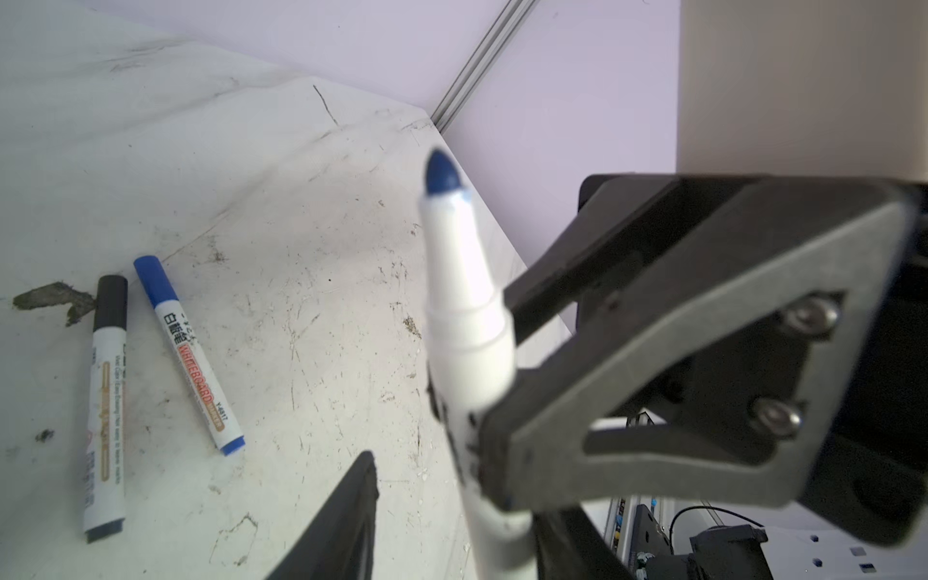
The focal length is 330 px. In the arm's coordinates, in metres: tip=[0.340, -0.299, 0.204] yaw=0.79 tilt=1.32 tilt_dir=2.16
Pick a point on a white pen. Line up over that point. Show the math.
White pen: at (469, 319)
Spot straight below the gripper: (453, 474)
Gap right in the picture ≈ -0.040 m, ignoring height (the point only appears right of the landing spot because of the viewpoint)
Gap up in the picture ≈ -0.003 m
Picture right, in the arm's axes = (cos(yaw), sin(yaw)) = (cos(0.79), sin(0.79)) = (0.704, 0.710)
Picture up, in the arm's axes = (-sin(yaw), cos(yaw)) = (-0.710, 0.704)
Move = gap right × picture right + gap up × picture up = -0.040 × (0.704, 0.710) + (-0.003) × (-0.710, 0.704) = (-0.026, -0.031) m
Target = tip + move = (0.340, -0.299) + (-0.026, -0.031) = (0.314, -0.330) m
Length of the move = √((-0.026)² + (-0.031)²) = 0.040 m
Lined up before moving (within 0.02 m)? 0.040 ≥ 0.02, so no
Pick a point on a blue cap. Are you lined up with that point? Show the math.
Blue cap: at (152, 276)
Spot straight below the gripper: (453, 474)
Gap right in the picture ≈ -0.130 m
Gap up in the picture ≈ 0.131 m
Picture right, in the arm's axes = (cos(yaw), sin(yaw)) = (cos(0.79), sin(0.79)) = (0.704, 0.710)
Picture up, in the arm's axes = (-sin(yaw), cos(yaw)) = (-0.710, 0.704)
Move = gap right × picture right + gap up × picture up = -0.130 × (0.704, 0.710) + 0.131 × (-0.710, 0.704) = (-0.185, 0.000) m
Target = tip + move = (0.340, -0.299) + (-0.185, 0.000) = (0.155, -0.299) m
Length of the move = √((-0.185)² + 0.000²) = 0.185 m
Lined up (within 0.02 m)? 0.185 ≥ 0.02, so no
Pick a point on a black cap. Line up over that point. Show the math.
Black cap: at (111, 286)
Spot straight below the gripper: (453, 474)
Gap right in the picture ≈ -0.142 m
Gap up in the picture ≈ 0.114 m
Picture right, in the arm's axes = (cos(yaw), sin(yaw)) = (cos(0.79), sin(0.79)) = (0.704, 0.710)
Picture up, in the arm's axes = (-sin(yaw), cos(yaw)) = (-0.710, 0.704)
Move = gap right × picture right + gap up × picture up = -0.142 × (0.704, 0.710) + 0.114 × (-0.710, 0.704) = (-0.181, -0.021) m
Target = tip + move = (0.340, -0.299) + (-0.181, -0.021) = (0.159, -0.320) m
Length of the move = √((-0.181)² + (-0.021)²) = 0.182 m
Lined up before moving (within 0.02 m)? 0.182 ≥ 0.02, so no
